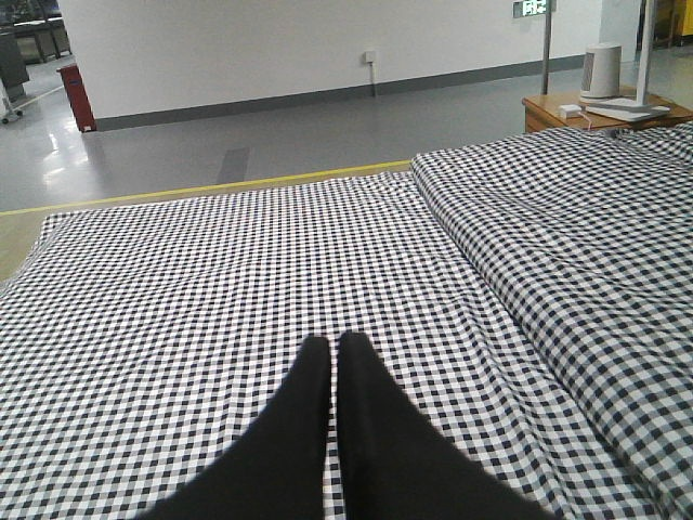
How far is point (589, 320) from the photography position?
71.0 centimetres

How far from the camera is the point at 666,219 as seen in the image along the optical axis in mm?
911

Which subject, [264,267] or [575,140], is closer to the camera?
[264,267]

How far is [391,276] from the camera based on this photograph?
1.02 meters

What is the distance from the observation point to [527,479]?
0.59 metres

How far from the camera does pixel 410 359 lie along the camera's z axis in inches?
31.35

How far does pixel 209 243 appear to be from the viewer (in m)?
1.25

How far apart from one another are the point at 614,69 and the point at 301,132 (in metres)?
2.43

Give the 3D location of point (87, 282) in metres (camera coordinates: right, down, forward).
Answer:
(-0.524, 0.092, 1.151)

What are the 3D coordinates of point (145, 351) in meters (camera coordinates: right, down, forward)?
(-0.311, 0.187, 0.895)

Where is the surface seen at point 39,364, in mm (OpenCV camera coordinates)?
(-488, 209, 901)

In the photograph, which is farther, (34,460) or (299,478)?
(34,460)

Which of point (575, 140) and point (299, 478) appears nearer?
point (299, 478)

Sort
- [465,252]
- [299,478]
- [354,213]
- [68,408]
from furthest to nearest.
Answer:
1. [354,213]
2. [465,252]
3. [68,408]
4. [299,478]

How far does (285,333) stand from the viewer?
89.5 cm

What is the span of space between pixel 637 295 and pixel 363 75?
4176 millimetres

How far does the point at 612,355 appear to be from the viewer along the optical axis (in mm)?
647

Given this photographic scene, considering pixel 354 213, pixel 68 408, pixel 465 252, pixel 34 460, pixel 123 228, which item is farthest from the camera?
pixel 123 228

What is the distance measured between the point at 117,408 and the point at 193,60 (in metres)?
4.17

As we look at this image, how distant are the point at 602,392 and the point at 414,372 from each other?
24.3 centimetres

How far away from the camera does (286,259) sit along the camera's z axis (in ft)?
3.70

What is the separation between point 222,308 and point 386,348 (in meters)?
0.33

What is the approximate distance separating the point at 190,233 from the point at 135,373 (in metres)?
0.52
